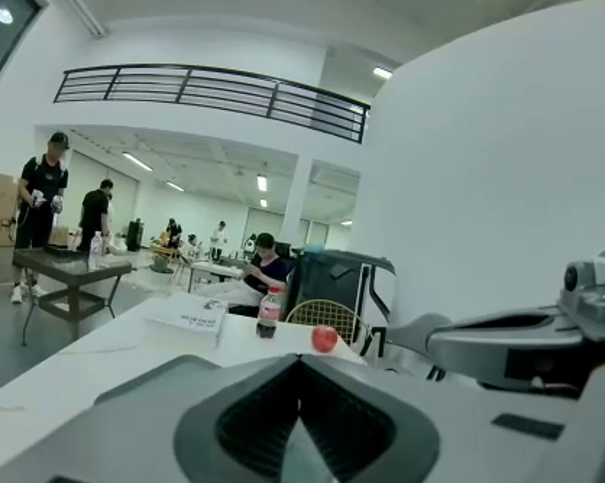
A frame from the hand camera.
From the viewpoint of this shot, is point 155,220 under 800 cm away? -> yes
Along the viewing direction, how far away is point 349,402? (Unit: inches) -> 2.7 in
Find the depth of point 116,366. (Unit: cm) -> 29.4 cm
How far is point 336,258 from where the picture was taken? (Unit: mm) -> 1478 mm
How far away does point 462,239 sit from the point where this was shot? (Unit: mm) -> 1207 mm
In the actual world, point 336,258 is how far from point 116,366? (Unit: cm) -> 132.3 cm
